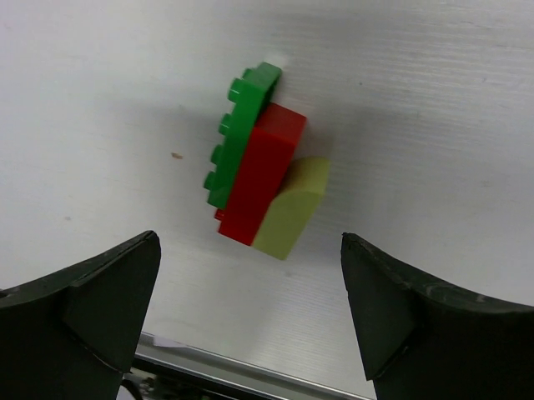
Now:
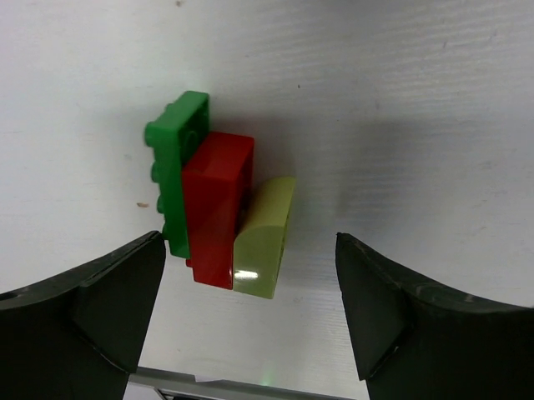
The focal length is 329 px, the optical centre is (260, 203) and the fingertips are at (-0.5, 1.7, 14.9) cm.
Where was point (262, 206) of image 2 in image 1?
[299, 178]
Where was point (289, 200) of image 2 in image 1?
[326, 176]
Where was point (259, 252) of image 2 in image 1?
[293, 213]
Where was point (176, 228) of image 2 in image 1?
[224, 178]
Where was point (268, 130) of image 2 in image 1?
[321, 114]
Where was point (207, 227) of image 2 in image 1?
[253, 183]
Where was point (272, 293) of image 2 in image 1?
[286, 255]
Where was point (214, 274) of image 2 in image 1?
[239, 228]
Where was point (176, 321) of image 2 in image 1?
[164, 277]
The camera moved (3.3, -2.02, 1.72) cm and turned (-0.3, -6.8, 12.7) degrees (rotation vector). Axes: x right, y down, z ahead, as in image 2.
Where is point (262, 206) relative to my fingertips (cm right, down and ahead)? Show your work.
In image 1: (299, 178)
Lens distortion: small
Without the rotation = (299, 178) rotated by (0.3, 6.8, -12.7) degrees = (332, 163)
Parallax in x = 332 - 262 = 70 px
Pixels from centre = 332 - 260 = 72 px
Depth = (focal length * move right - pixels from centre * move ahead) / parallax = (329 * 3.3 - 72 * 1.72) / 70 = (1085.7 - 123.84) / 70 = 961.86 / 70 = 13.7 cm
Right of the camera = (x - centre x) * depth / focal length = (262 - 260) * 13.7 / 329 = 0.1 cm
Down from the camera = (y - centre y) * depth / focal length = (206 - 203) * 13.7 / 329 = 0.1 cm
Offset = (right, down, depth) - fingertips = (0.1, 0.1, 13.7) - (-0.5, 1.7, 14.9) = (0.6, -1.6, -1.2) cm
Would the fingertips close on that exact spot? no
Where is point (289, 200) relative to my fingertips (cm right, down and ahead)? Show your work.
In image 1: (326, 176)
Lens distortion: small
Without the rotation = (326, 176) rotated by (0.3, 6.8, -12.7) degrees = (359, 155)
Parallax in x = 359 - 289 = 70 px
Pixels from centre = 359 - 260 = 99 px
Depth = (focal length * move right - pixels from centre * move ahead) / parallax = (329 * 3.3 - 99 * 1.72) / 70 = (1085.7 - 170.28) / 70 = 915.42 / 70 = 13.1 cm
Right of the camera = (x - centre x) * depth / focal length = (289 - 260) * 13.1 / 329 = 1.2 cm
Down from the camera = (y - centre y) * depth / focal length = (200 - 203) * 13.1 / 329 = -0.1 cm
Offset = (right, down, depth) - fingertips = (1.2, -0.1, 13.1) - (-0.5, 1.7, 14.9) = (1.7, -1.8, -1.8) cm
Would the fingertips close on that exact spot? no
